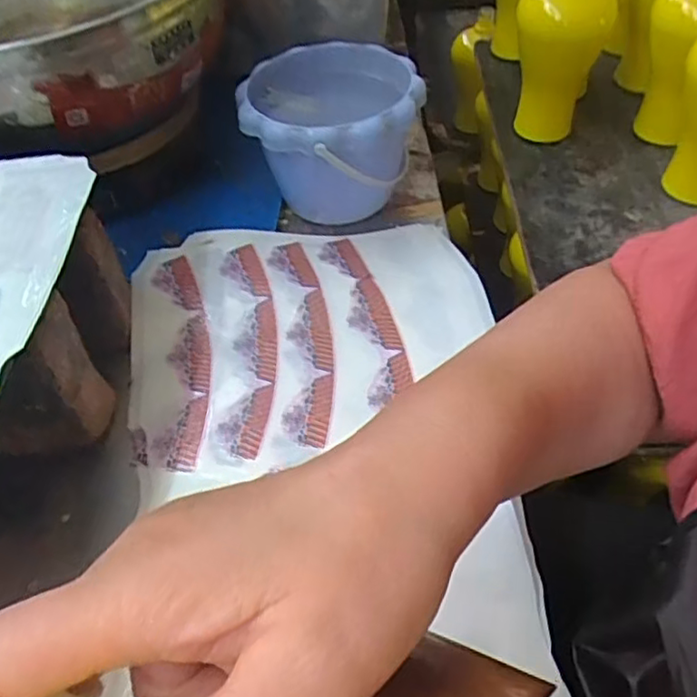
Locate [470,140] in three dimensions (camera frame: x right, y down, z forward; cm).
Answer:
(24.2, -41.3, 127.2)

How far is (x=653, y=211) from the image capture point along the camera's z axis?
70.8cm

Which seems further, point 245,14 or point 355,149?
point 245,14

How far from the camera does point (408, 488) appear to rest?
17.1 centimetres

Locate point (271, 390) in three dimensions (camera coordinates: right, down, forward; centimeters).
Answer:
(-5.7, 3.1, 47.5)

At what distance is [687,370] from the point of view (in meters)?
0.277

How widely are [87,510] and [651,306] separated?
357 mm

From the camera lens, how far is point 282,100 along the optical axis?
60.5cm

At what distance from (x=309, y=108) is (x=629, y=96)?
516 mm

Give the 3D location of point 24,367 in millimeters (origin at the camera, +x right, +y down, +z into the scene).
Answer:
(-190, 11, 376)

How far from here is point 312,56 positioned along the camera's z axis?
0.592 meters

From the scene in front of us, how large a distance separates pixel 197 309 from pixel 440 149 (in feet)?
3.117

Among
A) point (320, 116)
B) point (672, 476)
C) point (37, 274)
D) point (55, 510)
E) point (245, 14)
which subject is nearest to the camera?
point (672, 476)

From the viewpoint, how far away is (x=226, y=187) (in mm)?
607

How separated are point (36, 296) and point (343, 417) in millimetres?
211

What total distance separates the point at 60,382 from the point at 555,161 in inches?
25.11

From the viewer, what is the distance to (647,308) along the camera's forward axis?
0.289 meters

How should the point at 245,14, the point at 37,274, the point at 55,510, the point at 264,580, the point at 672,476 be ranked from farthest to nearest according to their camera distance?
the point at 245,14
the point at 55,510
the point at 37,274
the point at 672,476
the point at 264,580

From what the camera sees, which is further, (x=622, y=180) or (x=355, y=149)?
(x=622, y=180)

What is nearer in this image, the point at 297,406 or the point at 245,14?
the point at 297,406

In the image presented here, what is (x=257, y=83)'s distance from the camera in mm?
564

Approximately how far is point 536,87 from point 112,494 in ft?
2.333

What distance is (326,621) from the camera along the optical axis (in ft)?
0.468
